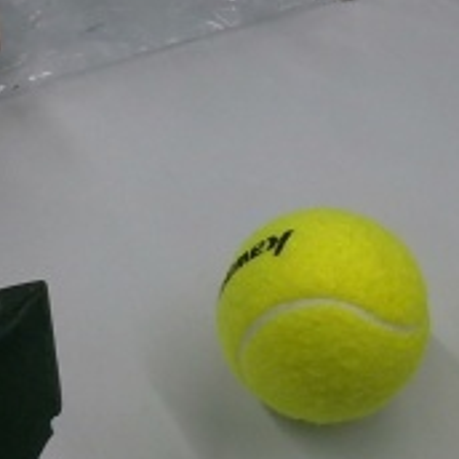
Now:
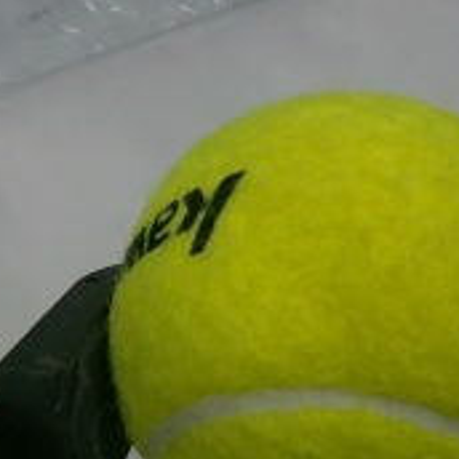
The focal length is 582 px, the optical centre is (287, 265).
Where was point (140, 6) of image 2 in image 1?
[176, 21]
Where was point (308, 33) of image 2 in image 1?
[315, 40]
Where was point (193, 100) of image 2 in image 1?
[223, 84]
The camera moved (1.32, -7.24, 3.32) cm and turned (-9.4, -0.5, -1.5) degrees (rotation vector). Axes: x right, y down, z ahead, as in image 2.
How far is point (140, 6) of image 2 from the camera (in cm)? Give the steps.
Match in image 1: (176, 21)
Lens distortion: small
Without the rotation = (176, 21) rotated by (9.4, 0.5, 1.5) degrees = (180, -103)
Disparity in y = -103 - 6 = -109 px
Pixels from centre = -103 - 265 = -368 px
Depth = (focal length * move down - pixels from centre * move ahead) / disparity = (582 * (-7.24) - (-368) * 3.32) / (-109) = (-4213.68 - (-1221.76)) / (-109) = -2991.92 / (-109) = 27.4 cm
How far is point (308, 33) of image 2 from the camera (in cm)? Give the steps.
Match in image 1: (315, 40)
Lens distortion: small
Without the rotation = (315, 40) rotated by (9.4, 0.5, 1.5) degrees = (330, -77)
Disparity in y = -77 - 33 = -110 px
Pixels from centre = -77 - 265 = -342 px
Depth = (focal length * move down - pixels from centre * move ahead) / disparity = (582 * (-7.24) - (-342) * 3.32) / (-110) = (-4213.68 - (-1135.44)) / (-110) = -3078.24 / (-110) = 28.0 cm
